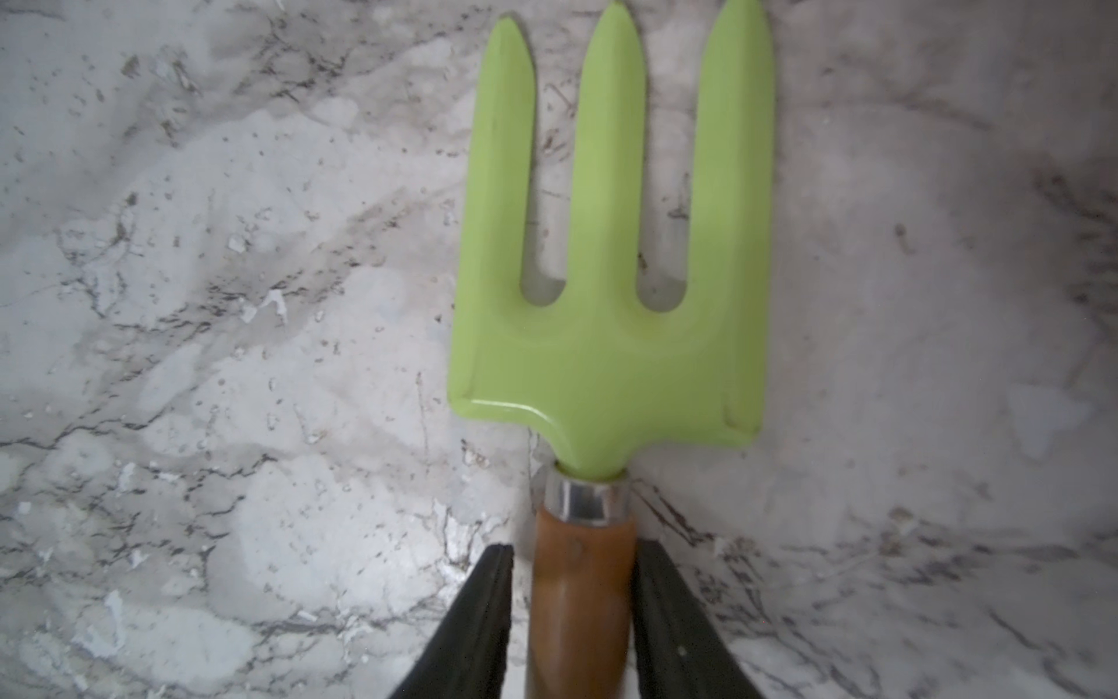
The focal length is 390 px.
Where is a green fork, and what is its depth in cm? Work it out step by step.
Location: (611, 374)
Endpoints: (451, 340), (765, 352)
Size in the image = sqrt((765 - 451)**2 + (352 - 340)**2) = 314 px
True size ~ 6.9 cm
Depth = focal length * true size / size in the image = 390 * 6.9 / 314 = 8.6 cm
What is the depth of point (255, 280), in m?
0.112
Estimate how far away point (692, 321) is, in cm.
8.4
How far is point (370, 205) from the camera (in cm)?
10.4
